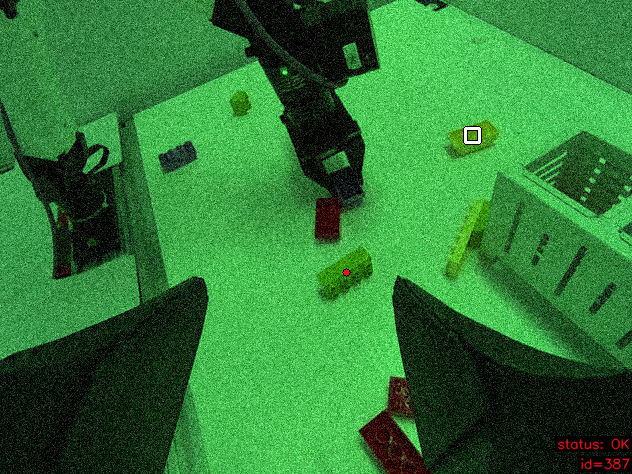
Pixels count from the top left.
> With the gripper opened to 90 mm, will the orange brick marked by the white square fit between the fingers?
Yep.
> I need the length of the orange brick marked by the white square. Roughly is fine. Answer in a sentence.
My estimate is 71 mm.
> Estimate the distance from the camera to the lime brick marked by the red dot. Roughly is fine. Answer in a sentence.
That's 435 mm.
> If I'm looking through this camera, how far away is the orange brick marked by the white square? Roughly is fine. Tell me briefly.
Somewhere near 537 mm.
